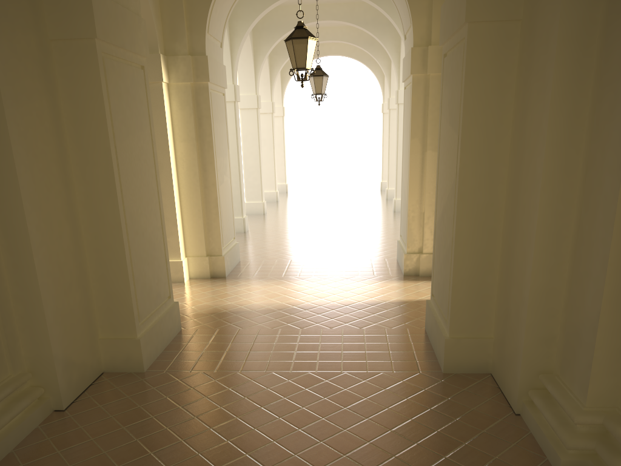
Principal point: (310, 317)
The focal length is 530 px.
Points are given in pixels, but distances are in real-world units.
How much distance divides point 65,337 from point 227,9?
299 inches

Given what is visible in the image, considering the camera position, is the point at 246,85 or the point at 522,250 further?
the point at 246,85

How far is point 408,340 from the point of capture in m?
7.09

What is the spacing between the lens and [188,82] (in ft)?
30.8

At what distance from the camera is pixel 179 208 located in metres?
10.1

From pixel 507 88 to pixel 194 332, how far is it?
16.3 feet

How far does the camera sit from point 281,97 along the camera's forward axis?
985 inches

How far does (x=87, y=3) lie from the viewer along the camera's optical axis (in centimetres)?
509

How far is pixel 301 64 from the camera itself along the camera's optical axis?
7.75 metres

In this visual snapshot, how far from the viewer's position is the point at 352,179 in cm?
3338

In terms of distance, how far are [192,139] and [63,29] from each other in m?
4.56

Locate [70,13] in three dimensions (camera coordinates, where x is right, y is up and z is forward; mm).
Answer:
(-2318, 2938, 5133)

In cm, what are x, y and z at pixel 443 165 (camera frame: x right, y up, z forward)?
(157, 180, 626)

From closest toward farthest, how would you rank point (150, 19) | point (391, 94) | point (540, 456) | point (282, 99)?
point (540, 456) → point (150, 19) → point (391, 94) → point (282, 99)

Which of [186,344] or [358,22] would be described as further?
[358,22]

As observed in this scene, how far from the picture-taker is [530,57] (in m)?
4.68

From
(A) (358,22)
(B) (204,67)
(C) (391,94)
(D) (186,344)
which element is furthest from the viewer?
(C) (391,94)

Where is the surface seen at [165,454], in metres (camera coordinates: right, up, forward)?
(-1.27, -1.20, 4.65)

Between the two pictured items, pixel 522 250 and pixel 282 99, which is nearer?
pixel 522 250

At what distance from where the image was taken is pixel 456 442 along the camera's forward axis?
4.71m

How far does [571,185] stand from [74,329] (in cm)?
501

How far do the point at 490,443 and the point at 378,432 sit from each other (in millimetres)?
987

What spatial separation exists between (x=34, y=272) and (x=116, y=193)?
126 cm
